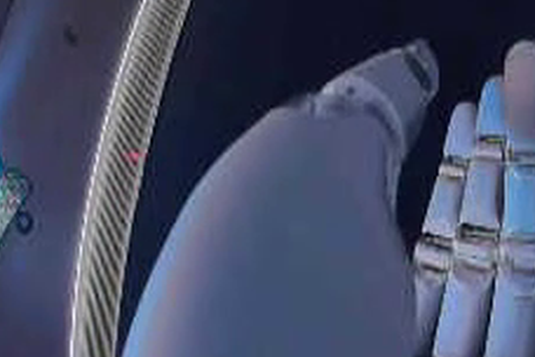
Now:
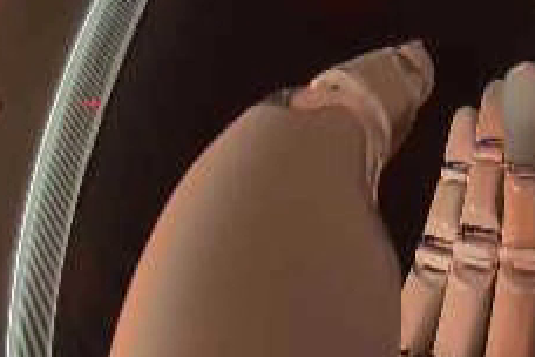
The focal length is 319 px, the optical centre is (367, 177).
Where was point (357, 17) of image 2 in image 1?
[387, 27]
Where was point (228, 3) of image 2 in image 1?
[254, 36]
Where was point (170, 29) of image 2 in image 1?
[199, 71]
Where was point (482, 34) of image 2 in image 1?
[518, 21]
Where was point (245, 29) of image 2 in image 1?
[274, 59]
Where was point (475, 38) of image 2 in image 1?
[512, 27]
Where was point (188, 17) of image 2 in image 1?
[216, 57]
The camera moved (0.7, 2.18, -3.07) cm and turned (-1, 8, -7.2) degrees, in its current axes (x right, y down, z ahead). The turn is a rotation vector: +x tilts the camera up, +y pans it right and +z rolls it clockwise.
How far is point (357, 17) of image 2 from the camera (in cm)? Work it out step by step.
Same point in image 1: (387, 27)
Lens distortion: too large to triangulate
Estimated depth ≈ 84.7 cm
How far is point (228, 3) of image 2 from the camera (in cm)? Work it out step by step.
Same point in image 1: (254, 36)
Lens distortion: too large to triangulate
Estimated depth ≈ 103.9 cm
